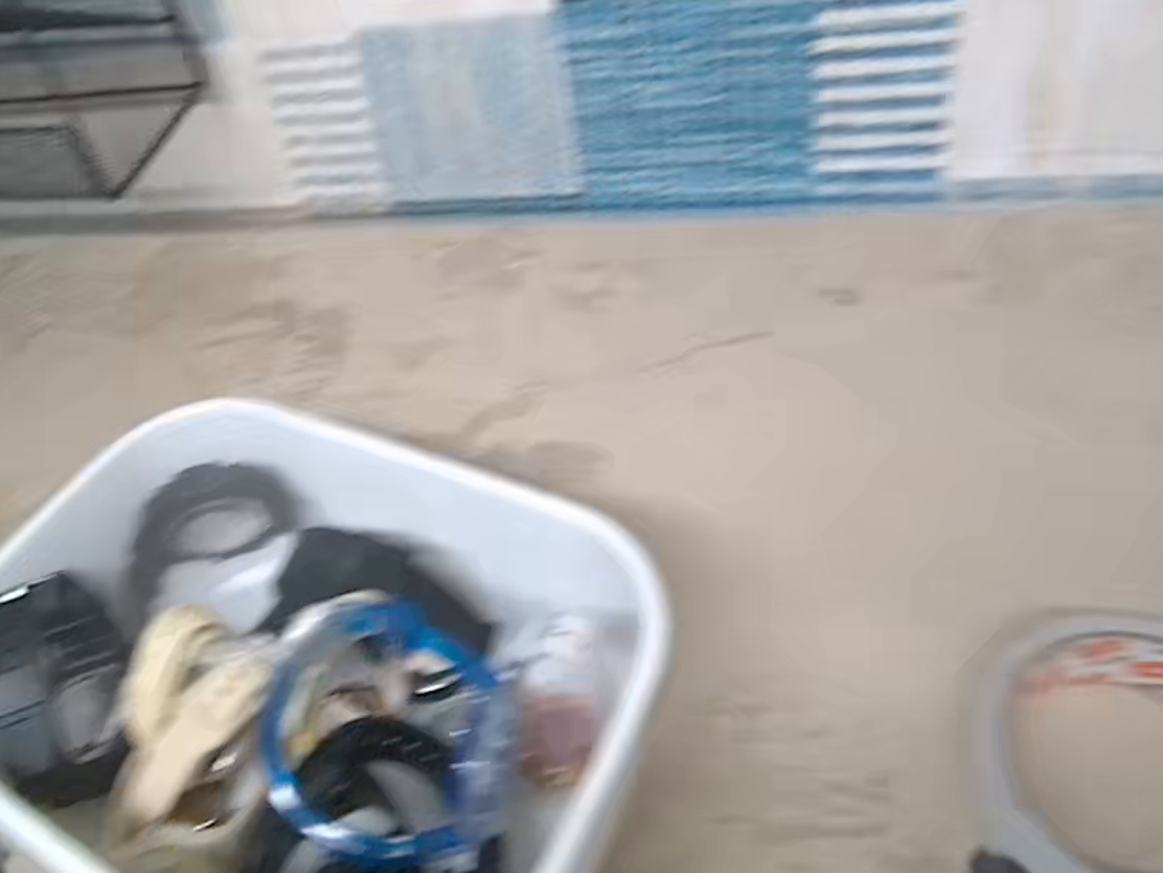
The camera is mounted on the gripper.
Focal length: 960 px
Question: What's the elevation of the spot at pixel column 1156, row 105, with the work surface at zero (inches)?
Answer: It's 1.3 in up.

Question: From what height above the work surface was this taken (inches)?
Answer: It's 12.2 in up.

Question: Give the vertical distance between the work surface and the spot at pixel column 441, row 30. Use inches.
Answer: It's 3.9 in up.

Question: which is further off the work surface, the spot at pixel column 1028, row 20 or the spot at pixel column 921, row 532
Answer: It's the spot at pixel column 1028, row 20.

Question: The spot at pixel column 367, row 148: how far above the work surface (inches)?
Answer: Its height is 1.1 in.

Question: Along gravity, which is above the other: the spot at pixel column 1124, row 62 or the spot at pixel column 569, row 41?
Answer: It's the spot at pixel column 569, row 41.

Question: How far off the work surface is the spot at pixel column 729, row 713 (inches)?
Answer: Its height is 0.0 in.

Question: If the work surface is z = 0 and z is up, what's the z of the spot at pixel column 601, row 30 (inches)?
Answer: It's 3.5 in up.

